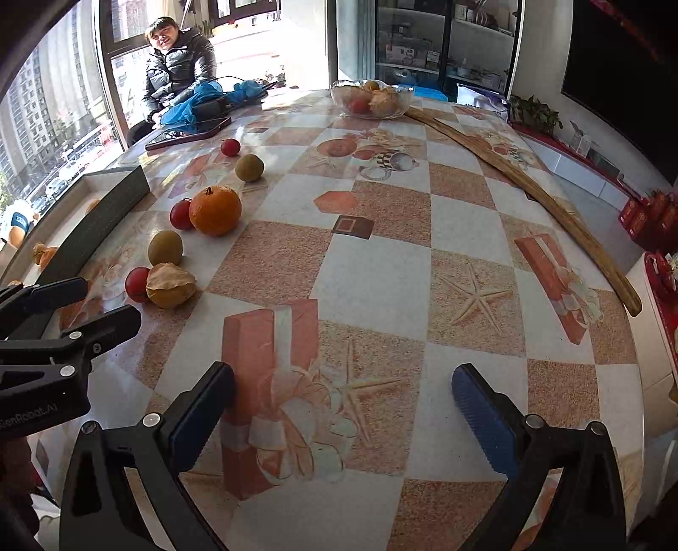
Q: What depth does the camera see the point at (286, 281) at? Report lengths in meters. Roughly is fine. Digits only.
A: 0.14
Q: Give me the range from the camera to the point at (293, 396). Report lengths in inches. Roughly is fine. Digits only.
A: 4
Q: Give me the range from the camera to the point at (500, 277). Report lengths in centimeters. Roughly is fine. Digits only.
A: 15
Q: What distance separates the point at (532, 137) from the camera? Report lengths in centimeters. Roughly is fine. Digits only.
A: 120
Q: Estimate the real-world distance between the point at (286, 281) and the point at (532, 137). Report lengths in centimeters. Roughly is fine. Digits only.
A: 198
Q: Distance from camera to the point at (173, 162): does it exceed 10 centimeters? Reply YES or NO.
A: YES.
